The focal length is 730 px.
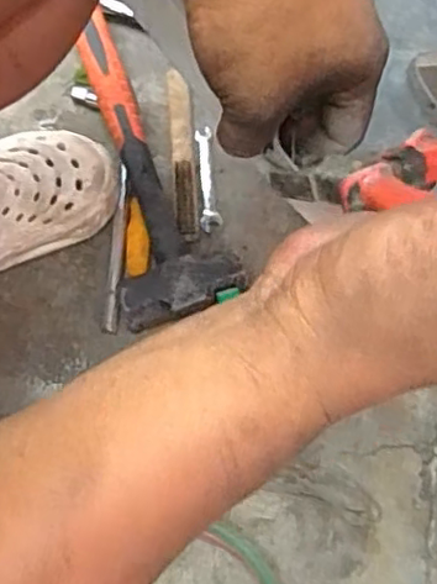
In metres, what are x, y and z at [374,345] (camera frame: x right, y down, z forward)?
(0.047, 0.016, 0.215)

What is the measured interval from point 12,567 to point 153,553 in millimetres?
44

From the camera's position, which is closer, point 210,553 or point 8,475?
point 8,475

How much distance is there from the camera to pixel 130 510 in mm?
219

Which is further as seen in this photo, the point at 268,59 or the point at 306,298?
the point at 268,59

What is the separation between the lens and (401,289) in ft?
0.678

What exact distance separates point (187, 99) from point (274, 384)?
632 mm

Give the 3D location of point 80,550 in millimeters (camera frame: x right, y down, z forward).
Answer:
(-42, 79, 218)

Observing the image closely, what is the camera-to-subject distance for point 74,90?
807 millimetres

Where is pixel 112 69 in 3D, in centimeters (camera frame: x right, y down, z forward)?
(-10.9, -22.8, 77.1)

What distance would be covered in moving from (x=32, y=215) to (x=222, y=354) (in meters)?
0.519

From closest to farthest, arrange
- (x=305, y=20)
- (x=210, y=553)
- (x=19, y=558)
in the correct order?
(x=19, y=558) → (x=305, y=20) → (x=210, y=553)

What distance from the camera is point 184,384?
232 mm

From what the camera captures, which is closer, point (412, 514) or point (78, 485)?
point (78, 485)

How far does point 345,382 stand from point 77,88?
2.167 feet

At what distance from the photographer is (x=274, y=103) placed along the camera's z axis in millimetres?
330

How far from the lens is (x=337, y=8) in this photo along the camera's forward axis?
31.5cm

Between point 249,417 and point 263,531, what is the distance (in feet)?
1.615

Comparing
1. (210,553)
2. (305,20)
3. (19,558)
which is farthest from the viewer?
(210,553)

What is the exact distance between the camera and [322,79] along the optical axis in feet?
1.086

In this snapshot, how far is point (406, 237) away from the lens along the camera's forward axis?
8.16 inches

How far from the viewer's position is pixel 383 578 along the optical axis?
665mm

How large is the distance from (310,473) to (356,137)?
40.6cm
